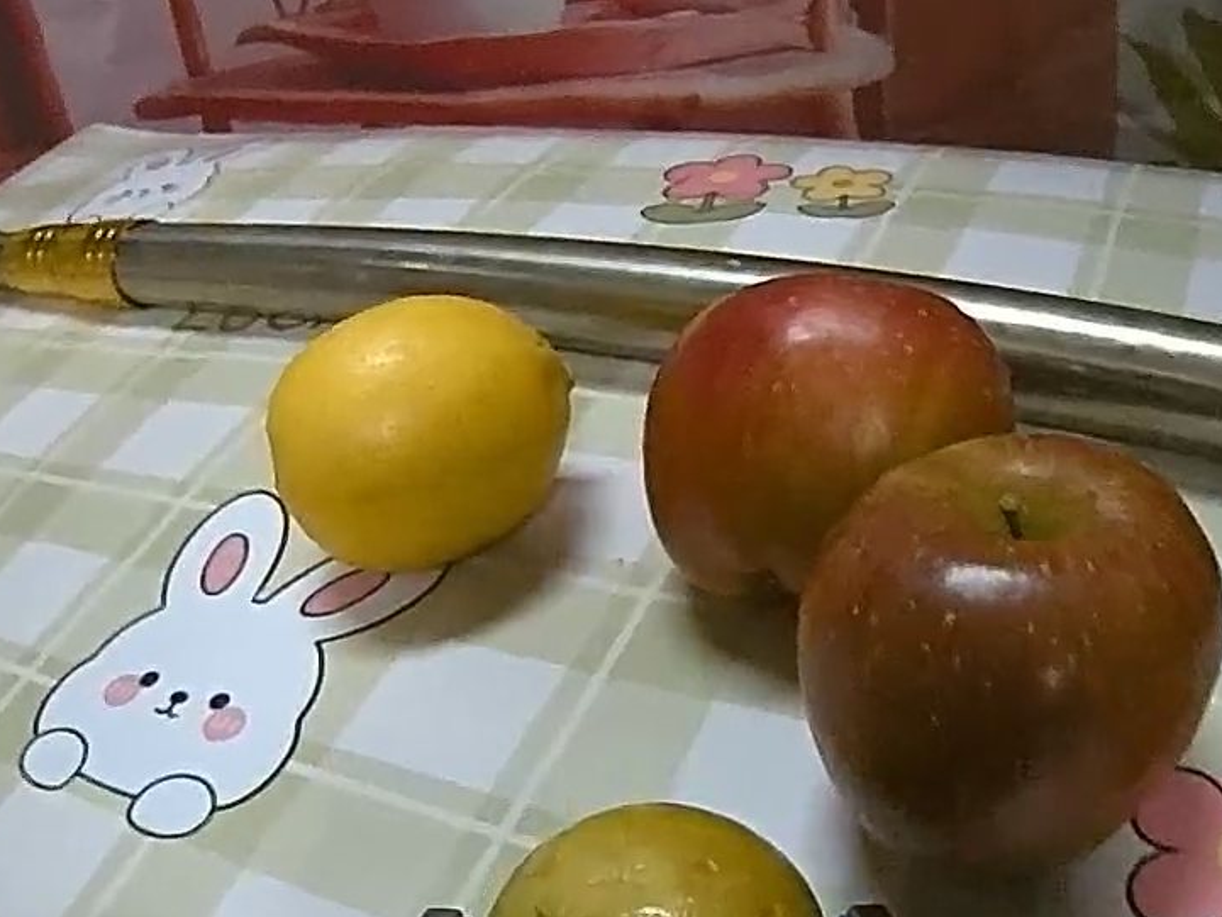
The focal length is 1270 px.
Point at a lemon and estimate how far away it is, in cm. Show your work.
Position in the image: (417, 424)
Edge pixels: (281, 499), (560, 360)
Apparent span = sqrt((560 - 281)^2 + (499 - 360)^2) = 312 px
Physical span ≈ 6.3 cm
Depth = focal length * physical span / apparent span = 1270 * 6.3 / 312 = 25.6 cm
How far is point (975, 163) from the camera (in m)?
0.379
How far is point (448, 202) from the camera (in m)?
0.409
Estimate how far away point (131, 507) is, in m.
0.309
